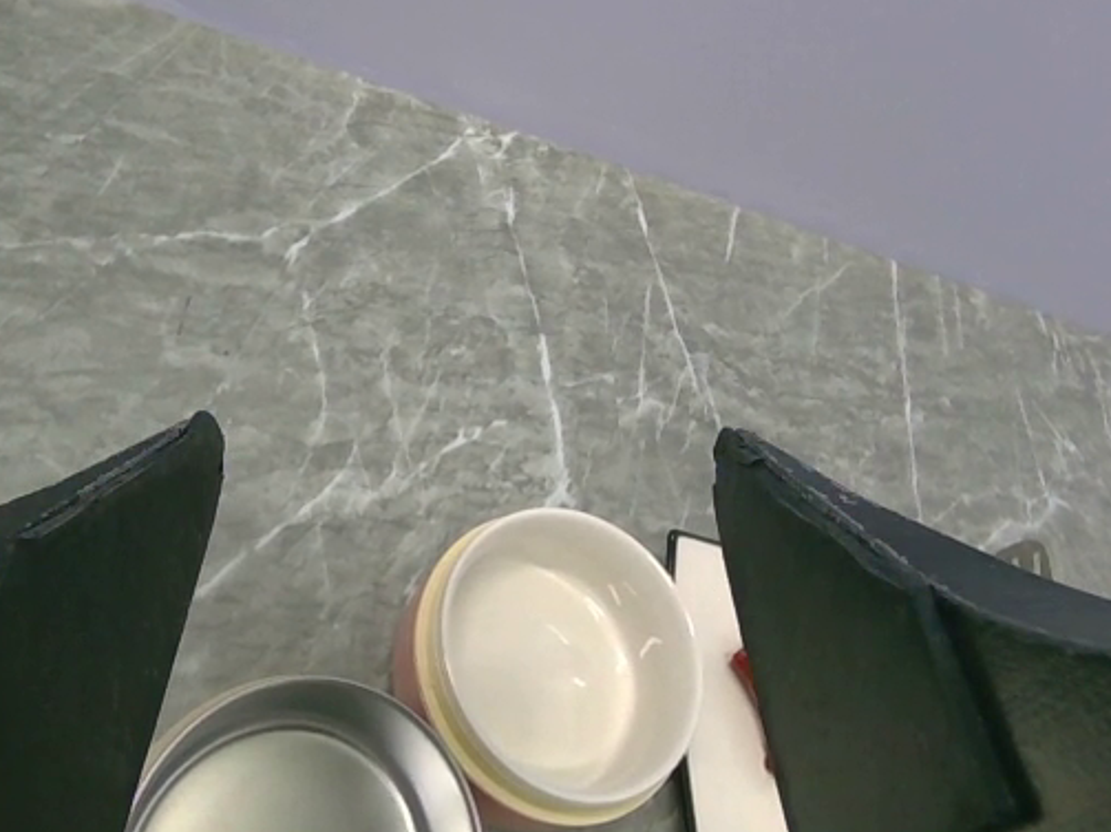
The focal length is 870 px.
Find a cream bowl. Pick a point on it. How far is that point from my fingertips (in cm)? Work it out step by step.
Where the fingertips would meet: at (463, 443), depth ≈ 14.9 cm
Cream bowl: at (568, 649), depth ≈ 36.4 cm
Ahead = object depth - fingertip depth = 36.4 - 14.9 = 21.5 cm
Right of the fingertips ≈ 3.6 cm
Down from the fingertips ≈ 11.3 cm
Distance = sqrt(ahead^2 + right^2 + down^2) = sqrt(21.5^2 + 3.6^2 + 11.3^2) = 24.6 cm
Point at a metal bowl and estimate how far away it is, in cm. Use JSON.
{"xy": [297, 771], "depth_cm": 29.8}
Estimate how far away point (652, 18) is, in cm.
52.4
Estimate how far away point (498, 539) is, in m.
0.343
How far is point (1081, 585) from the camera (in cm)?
54.9
